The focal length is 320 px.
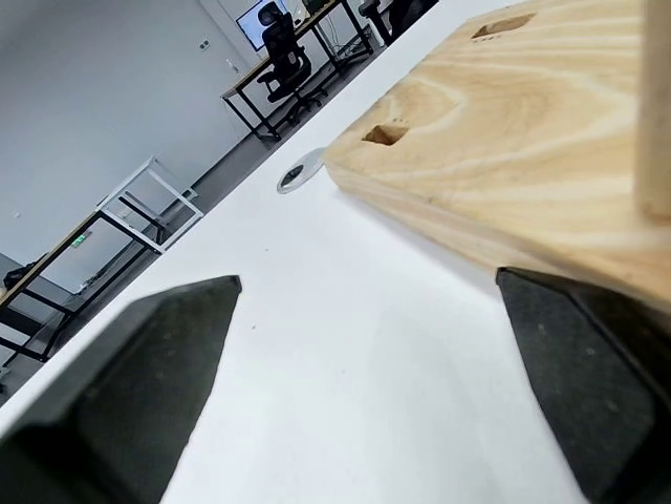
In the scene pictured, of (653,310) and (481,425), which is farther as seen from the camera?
(481,425)

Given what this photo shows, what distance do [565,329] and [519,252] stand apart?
0.126 feet

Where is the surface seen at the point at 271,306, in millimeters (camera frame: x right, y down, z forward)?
(-52, 25, 212)

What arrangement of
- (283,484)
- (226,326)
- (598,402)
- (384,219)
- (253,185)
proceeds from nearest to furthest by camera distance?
(598,402)
(226,326)
(283,484)
(384,219)
(253,185)

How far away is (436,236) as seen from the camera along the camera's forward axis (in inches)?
6.06

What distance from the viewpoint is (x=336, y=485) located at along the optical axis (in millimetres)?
113

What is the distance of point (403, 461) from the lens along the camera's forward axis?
0.345 feet

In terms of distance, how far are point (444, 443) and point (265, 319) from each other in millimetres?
136

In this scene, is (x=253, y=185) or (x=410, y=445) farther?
(x=253, y=185)

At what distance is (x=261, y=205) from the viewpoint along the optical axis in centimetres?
35.1

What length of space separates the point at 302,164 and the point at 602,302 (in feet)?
1.14

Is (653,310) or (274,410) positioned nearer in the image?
(653,310)

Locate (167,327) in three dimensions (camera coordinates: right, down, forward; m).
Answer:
(-0.037, 0.012, 0.065)

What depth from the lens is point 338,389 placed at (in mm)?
140

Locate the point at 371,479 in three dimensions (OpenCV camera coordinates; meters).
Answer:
(0.008, 0.071, 0.107)

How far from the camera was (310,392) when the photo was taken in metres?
0.15

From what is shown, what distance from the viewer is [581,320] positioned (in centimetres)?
6.1

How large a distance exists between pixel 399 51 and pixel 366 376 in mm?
476

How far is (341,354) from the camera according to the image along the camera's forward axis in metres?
0.15

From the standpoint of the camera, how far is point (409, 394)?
0.12 m

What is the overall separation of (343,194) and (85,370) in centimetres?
22.3

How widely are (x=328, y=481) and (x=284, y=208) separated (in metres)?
0.24

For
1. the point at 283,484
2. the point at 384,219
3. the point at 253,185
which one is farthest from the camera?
the point at 253,185
